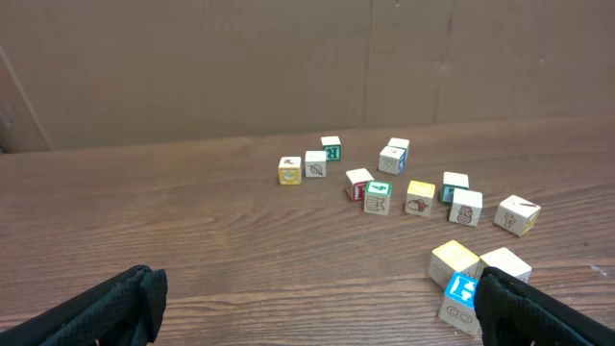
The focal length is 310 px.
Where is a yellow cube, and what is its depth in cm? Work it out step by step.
Location: (421, 190)
Edge pixels: (416, 215), (423, 183)
Span in pixels = √((423 − 416)² + (215 − 183)²) = 33 px
True span ≈ 4.0 cm
Depth = focal length × true span ÷ span in pixels = 310 × 4.0 ÷ 33 = 37.6 cm
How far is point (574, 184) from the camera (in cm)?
42.9
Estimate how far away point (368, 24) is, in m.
0.54
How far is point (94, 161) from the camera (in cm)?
55.0
